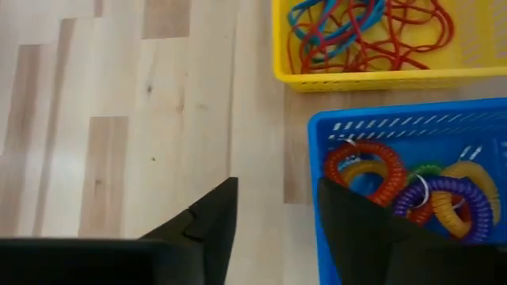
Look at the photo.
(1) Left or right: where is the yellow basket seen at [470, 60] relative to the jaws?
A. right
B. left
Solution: A. right
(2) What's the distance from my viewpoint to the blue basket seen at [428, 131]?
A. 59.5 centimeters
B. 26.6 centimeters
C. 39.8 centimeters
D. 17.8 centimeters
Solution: D. 17.8 centimeters
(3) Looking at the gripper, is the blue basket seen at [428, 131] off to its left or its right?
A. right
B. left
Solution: A. right
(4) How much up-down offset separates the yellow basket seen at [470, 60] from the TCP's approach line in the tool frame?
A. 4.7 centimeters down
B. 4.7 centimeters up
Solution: B. 4.7 centimeters up
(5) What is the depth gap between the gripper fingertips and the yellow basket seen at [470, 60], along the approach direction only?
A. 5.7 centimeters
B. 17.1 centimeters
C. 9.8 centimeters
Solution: C. 9.8 centimeters
